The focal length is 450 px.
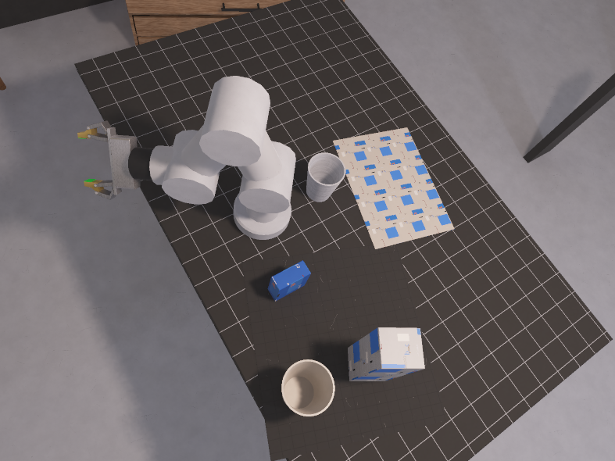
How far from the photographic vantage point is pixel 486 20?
242.9 cm

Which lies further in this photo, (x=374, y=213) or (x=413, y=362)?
(x=374, y=213)

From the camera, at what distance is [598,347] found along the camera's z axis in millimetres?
1011

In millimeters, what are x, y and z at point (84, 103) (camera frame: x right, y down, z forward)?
(-892, -509, 1811)

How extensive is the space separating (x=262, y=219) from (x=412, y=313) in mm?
380

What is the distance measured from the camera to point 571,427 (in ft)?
5.28

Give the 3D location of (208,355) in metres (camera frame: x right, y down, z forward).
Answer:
(-0.331, 0.416, 1.504)

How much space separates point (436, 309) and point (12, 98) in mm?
1773

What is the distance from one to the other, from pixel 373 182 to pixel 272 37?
0.50 m

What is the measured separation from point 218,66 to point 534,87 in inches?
71.12

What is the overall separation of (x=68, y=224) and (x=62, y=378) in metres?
0.53

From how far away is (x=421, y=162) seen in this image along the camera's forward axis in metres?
1.14

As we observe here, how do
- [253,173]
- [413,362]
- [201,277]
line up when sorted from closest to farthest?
[413,362], [253,173], [201,277]

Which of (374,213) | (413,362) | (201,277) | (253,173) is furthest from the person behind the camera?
(374,213)

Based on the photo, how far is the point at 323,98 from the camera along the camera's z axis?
1.17m

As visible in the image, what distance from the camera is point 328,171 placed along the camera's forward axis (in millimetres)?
1025

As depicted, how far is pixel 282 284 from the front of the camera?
2.822 feet

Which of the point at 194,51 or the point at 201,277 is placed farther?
the point at 194,51

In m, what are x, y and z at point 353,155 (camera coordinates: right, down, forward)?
(0.113, -0.185, 1.110)

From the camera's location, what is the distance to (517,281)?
3.427 ft

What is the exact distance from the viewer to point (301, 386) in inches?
34.11

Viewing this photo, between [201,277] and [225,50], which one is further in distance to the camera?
[225,50]

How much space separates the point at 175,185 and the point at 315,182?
0.29 metres
